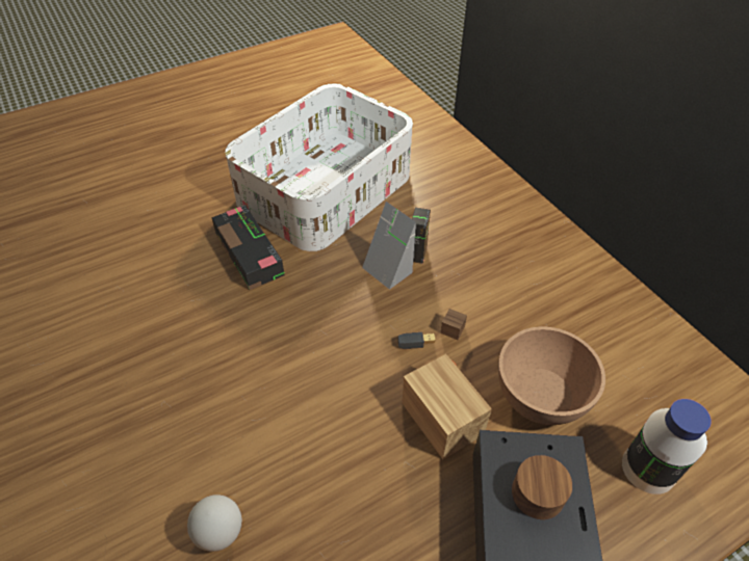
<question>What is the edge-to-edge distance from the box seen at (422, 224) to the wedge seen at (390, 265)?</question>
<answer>~9 millimeters</answer>
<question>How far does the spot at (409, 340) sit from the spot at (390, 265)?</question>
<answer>~96 millimeters</answer>
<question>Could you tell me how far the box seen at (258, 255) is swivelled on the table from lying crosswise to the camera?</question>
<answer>~59 deg</answer>
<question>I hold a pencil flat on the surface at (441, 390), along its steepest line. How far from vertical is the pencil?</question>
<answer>~90 deg</answer>
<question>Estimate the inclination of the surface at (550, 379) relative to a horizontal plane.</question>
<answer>~0 deg</answer>
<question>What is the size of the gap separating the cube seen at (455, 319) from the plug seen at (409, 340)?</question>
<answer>~11 millimeters</answer>
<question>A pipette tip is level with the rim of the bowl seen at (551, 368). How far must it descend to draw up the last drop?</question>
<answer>~44 millimeters</answer>
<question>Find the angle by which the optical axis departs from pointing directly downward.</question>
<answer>~41 deg</answer>
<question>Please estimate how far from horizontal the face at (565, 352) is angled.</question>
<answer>~71 deg</answer>
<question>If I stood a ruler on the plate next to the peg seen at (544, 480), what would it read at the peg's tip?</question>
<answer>~25 millimeters</answer>
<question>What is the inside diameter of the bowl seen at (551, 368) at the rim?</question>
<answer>~89 millimeters</answer>
